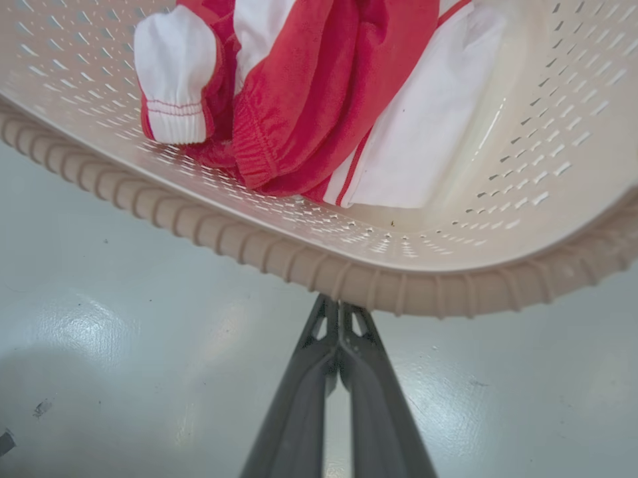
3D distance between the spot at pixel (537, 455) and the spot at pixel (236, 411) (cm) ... 20.9
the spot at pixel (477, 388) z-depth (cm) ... 20.5
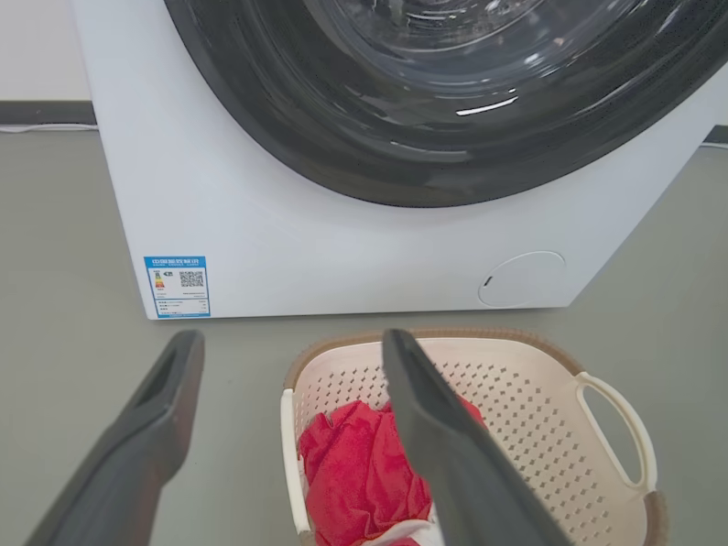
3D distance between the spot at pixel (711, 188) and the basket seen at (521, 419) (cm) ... 85.6
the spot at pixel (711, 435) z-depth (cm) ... 60.0
